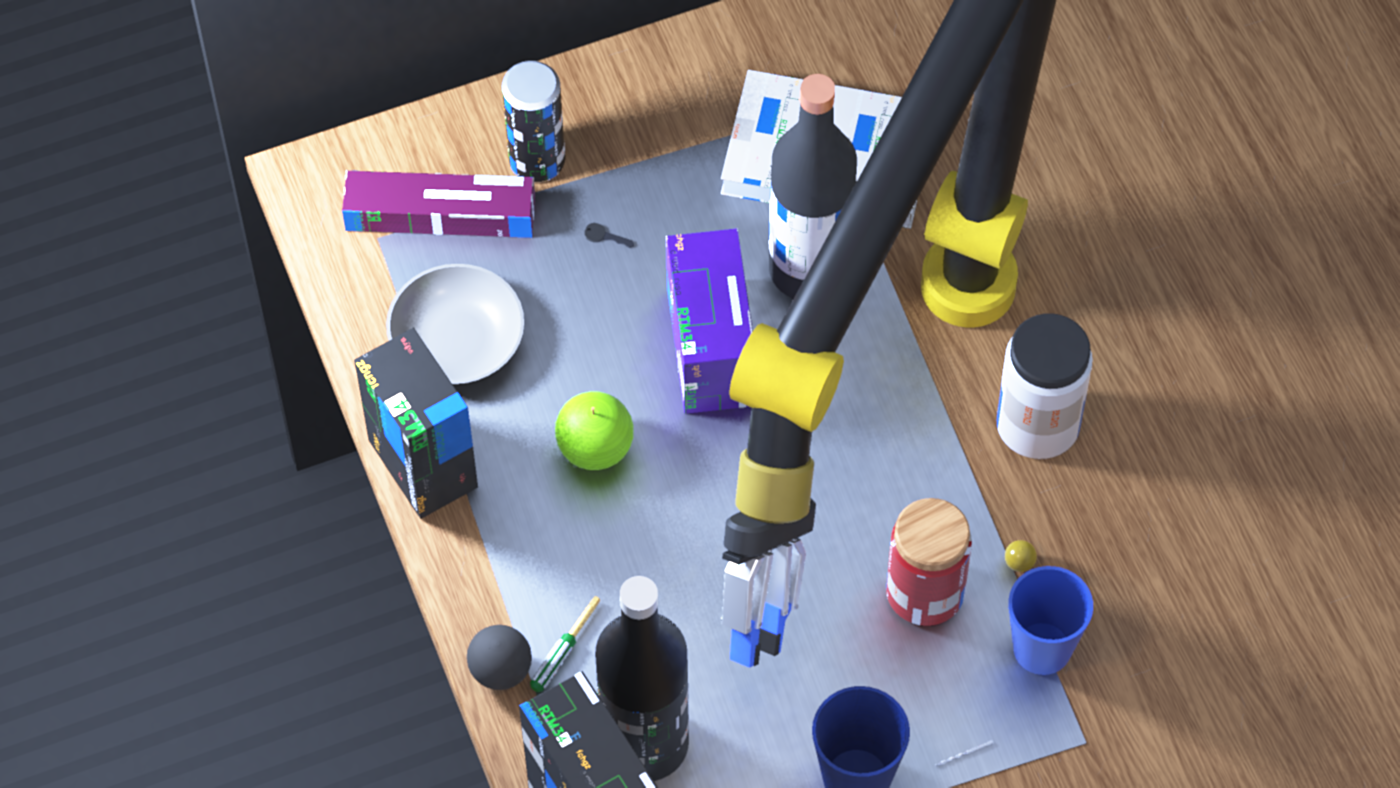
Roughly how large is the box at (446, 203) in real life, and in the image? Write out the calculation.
Physical span ≈ 17.6 cm
Edge pixels: (343, 200), (533, 207)
Span in pixels = √((533 - 343)² + (207 - 200)²) = 190 px
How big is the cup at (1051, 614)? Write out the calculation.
Physical span ≈ 9.2 cm
Edge pixels: (1045, 566), (1058, 670)
Span in pixels = √((1058 - 1045)² + (670 - 566)²) = 105 px
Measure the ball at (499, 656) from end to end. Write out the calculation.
Physical span ≈ 5.6 cm
Edge pixels: (476, 680), (522, 634)
Span in pixels = √((522 - 476)² + (680 - 634)²) = 65 px
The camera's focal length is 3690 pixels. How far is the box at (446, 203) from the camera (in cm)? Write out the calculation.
Depth = focal length · physical span / span in pixels = 3690 · 17.6 / 190 = 341.8 cm
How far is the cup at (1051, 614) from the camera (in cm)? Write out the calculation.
Depth = focal length · physical span / span in pixels = 3690 · 9.2 / 105 = 323.3 cm
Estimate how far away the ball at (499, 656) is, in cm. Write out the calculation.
Depth = focal length · physical span / span in pixels = 3690 · 5.6 / 65 = 317.9 cm
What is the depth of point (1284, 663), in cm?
322.6
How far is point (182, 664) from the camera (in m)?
4.009
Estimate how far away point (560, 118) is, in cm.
339.2
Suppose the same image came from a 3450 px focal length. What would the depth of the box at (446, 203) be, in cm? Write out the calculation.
Depth = focal length · physical span / span in pixels = 3450 · 17.6 / 190 = 319.6 cm
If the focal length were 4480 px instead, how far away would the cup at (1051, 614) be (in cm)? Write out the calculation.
Depth = focal length · physical span / span in pixels = 4480 · 9.2 / 105 = 392.5 cm
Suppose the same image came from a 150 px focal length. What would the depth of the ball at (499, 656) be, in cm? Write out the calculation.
Depth = focal length · physical span / span in pixels = 150 · 5.6 / 65 = 12.9 cm
